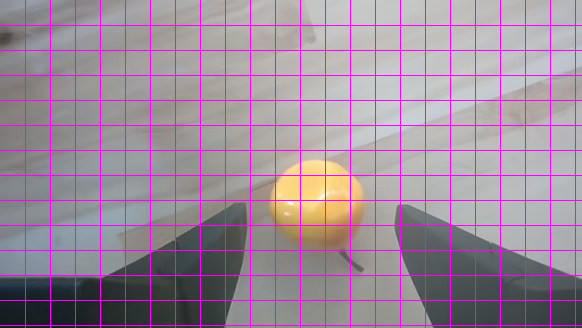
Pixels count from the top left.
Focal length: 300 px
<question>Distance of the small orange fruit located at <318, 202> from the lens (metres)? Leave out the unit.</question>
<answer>0.092</answer>
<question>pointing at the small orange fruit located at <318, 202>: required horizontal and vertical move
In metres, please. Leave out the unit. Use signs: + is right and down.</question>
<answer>[-0.002, -0.013]</answer>
